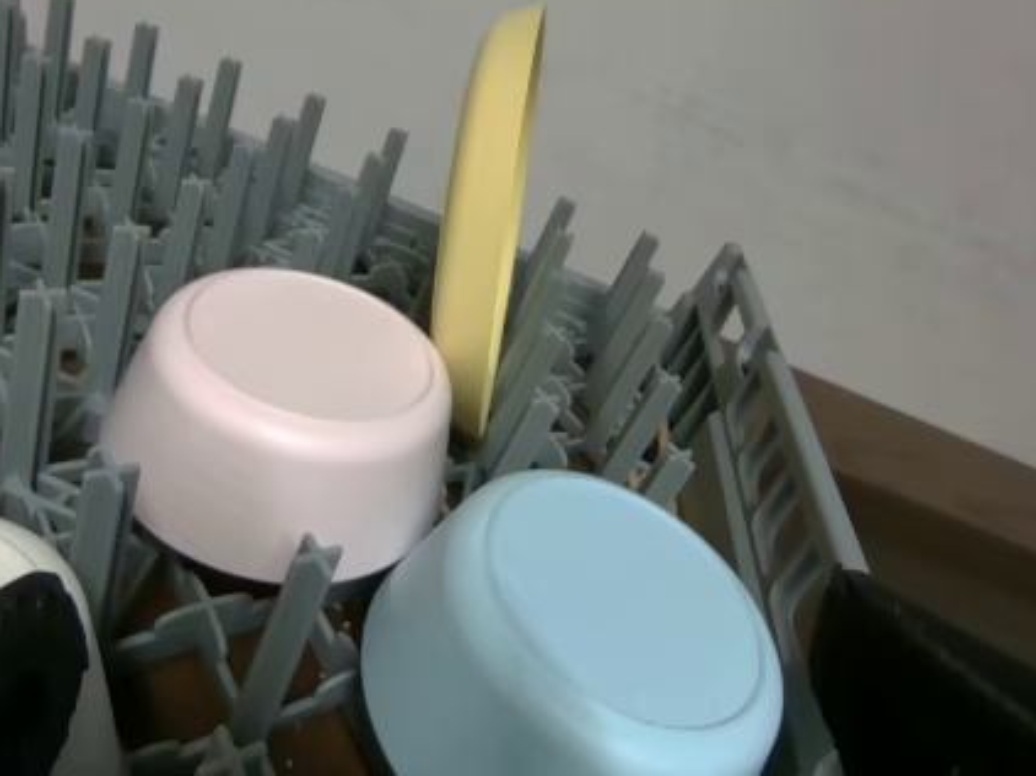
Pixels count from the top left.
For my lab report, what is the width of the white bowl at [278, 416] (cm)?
Roughly 10.3 cm

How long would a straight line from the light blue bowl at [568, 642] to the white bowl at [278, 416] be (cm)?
Roughly 9.7 cm

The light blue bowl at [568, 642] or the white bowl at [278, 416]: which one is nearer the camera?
The light blue bowl

